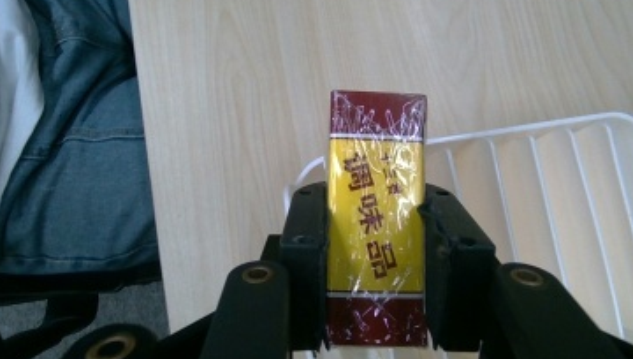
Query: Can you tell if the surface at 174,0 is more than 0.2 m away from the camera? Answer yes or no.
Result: Yes
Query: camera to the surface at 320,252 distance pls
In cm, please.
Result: 7.7 cm
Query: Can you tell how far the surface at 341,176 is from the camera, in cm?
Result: 9.4 cm
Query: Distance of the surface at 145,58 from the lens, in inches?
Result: 11.3 in
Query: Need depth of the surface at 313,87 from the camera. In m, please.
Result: 0.285 m
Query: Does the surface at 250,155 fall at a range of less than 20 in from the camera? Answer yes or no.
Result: Yes
